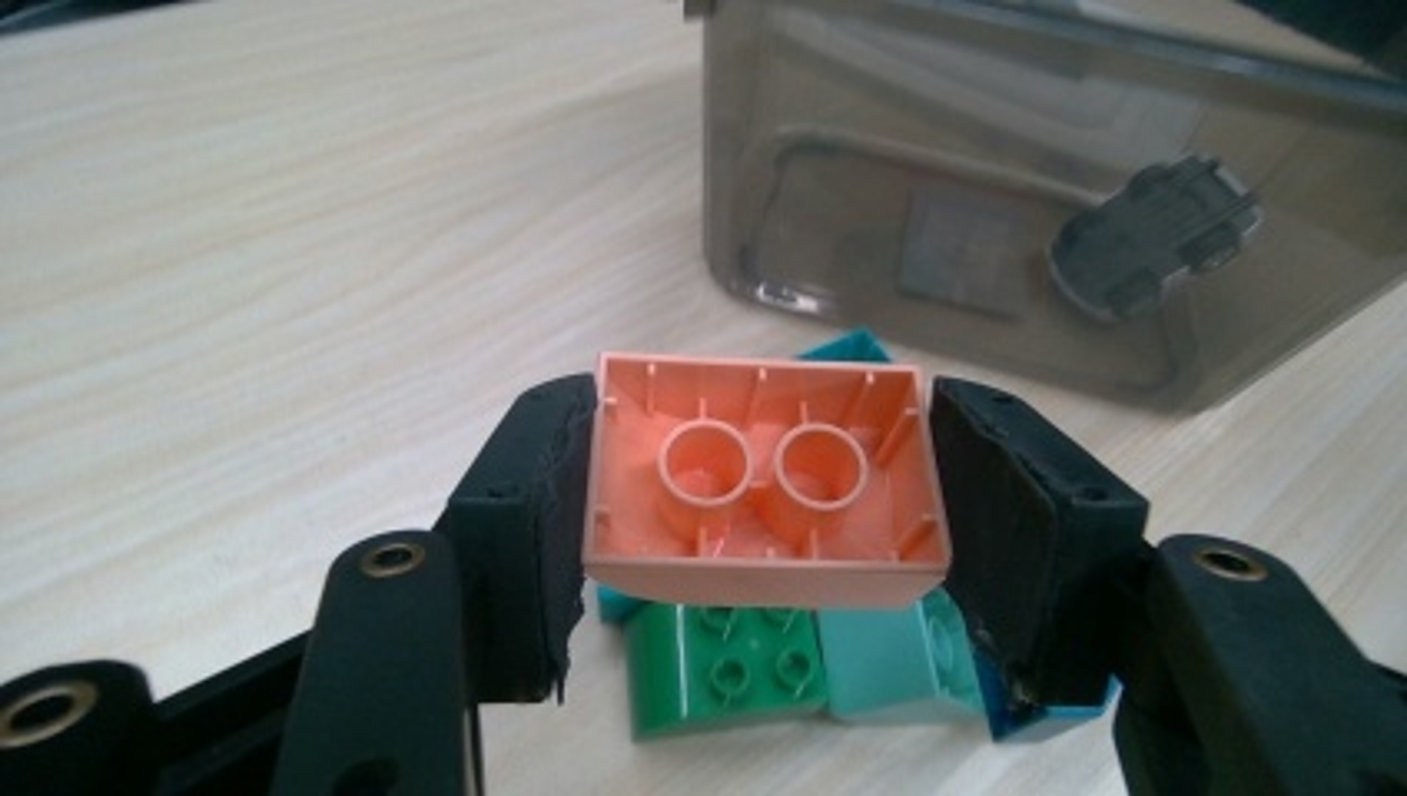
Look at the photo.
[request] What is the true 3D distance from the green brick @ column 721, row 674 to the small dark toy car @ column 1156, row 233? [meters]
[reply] about 0.167 meters
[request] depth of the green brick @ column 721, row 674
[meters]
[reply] about 0.177 meters
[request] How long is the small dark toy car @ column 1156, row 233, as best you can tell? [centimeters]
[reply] about 5.4 centimeters
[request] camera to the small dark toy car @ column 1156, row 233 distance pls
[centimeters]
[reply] about 19.8 centimeters
